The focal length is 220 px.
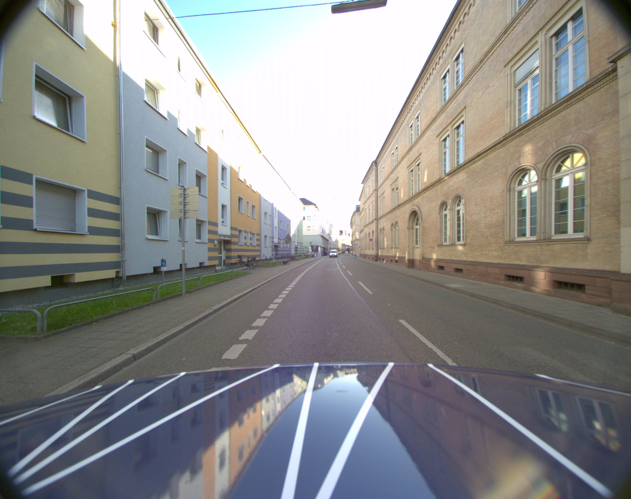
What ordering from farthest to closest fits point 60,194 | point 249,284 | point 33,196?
point 249,284, point 60,194, point 33,196

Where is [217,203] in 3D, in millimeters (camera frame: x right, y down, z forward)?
(-6599, -3228, 14679)

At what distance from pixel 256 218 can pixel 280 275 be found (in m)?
10.6

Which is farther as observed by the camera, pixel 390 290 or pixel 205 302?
pixel 390 290

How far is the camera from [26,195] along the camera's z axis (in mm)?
5291

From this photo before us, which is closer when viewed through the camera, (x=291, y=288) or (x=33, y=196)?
(x=33, y=196)

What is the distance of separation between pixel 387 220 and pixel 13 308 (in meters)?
26.5

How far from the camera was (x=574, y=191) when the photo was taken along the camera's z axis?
6542mm

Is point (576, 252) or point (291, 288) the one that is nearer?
point (576, 252)

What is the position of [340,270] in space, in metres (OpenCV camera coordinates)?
(1.86, 1.45, 17.48)

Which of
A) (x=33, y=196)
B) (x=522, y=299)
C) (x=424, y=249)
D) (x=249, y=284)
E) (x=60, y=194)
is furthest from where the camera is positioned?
(x=424, y=249)

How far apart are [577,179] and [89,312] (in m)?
13.6

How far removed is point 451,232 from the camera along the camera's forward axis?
12.7m

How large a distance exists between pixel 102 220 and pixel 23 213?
1.96 meters

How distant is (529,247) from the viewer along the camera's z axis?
7.72 m

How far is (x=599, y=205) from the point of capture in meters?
5.75

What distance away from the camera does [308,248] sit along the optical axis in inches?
2619

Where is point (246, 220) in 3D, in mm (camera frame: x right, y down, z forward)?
(-6340, -2829, 20033)

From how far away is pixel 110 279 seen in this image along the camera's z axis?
293 inches

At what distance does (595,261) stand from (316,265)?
1913cm

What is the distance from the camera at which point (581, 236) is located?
641 cm

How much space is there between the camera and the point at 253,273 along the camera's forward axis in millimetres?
15308

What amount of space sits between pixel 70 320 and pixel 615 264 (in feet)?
40.7
